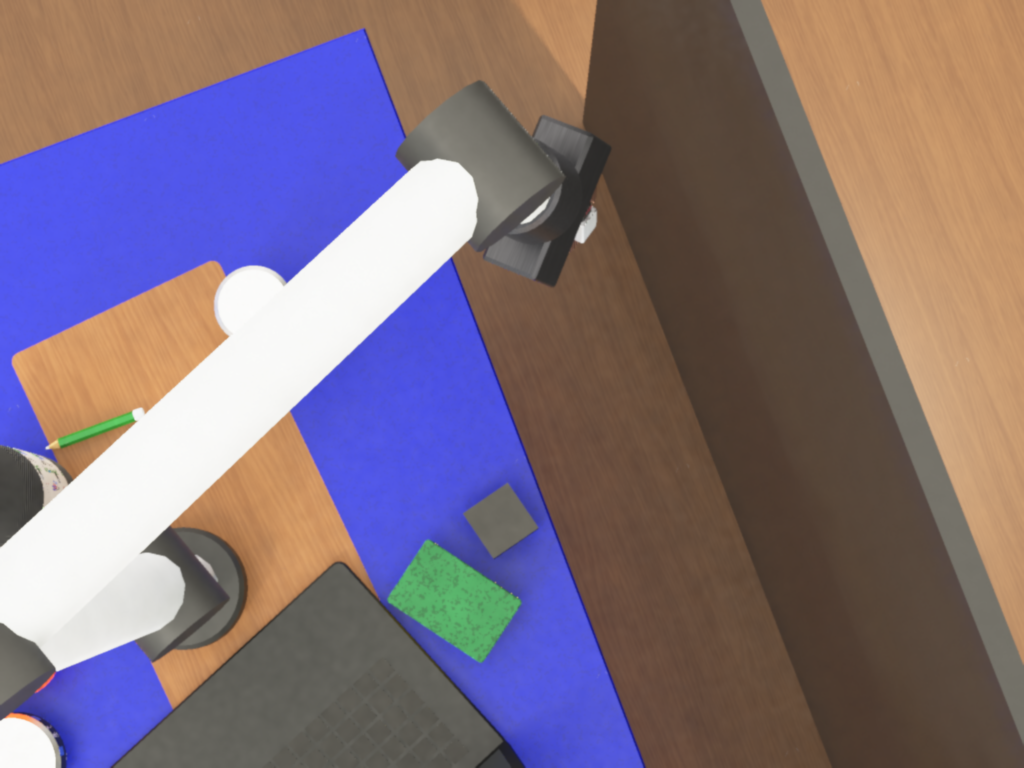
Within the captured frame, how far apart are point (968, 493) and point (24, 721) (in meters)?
1.388

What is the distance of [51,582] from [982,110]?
6.191 ft

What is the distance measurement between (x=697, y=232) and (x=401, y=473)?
0.415 m

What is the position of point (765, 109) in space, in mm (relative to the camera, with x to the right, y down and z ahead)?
(179, -194, 1687)

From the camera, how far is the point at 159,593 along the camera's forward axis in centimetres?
181.1

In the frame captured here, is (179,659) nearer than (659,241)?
Yes

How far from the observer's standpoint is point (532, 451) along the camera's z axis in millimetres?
3023

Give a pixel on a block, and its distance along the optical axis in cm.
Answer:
[500,521], 205.9 cm

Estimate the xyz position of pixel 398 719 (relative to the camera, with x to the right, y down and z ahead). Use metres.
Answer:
(-0.099, 0.291, 2.078)

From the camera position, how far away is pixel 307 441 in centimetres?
211.3

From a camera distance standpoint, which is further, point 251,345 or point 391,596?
point 391,596

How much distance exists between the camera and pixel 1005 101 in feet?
10.031

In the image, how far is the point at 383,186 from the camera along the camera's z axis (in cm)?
213.2

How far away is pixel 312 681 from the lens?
6.830 feet

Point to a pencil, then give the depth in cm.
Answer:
[97,429], 210.5 cm

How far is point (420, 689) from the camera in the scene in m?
2.081

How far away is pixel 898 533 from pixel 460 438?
1.512 feet

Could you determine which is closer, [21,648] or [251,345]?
[21,648]

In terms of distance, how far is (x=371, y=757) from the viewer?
2.075 metres
